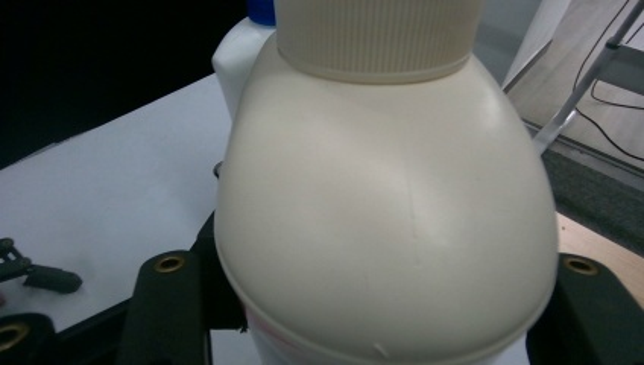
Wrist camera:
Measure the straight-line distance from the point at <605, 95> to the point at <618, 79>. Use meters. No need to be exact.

0.49 meters.

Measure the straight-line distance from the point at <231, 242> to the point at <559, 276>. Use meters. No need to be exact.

0.07 meters.

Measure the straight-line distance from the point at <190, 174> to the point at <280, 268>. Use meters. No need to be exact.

0.39 meters.

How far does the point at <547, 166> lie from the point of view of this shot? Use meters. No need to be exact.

1.31 meters.

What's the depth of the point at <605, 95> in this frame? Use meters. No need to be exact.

1.65 meters.

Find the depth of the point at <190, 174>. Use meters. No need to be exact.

0.42 meters.

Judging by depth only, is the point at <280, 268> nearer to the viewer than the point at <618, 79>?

Yes.

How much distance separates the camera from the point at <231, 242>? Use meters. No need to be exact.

0.07 meters.

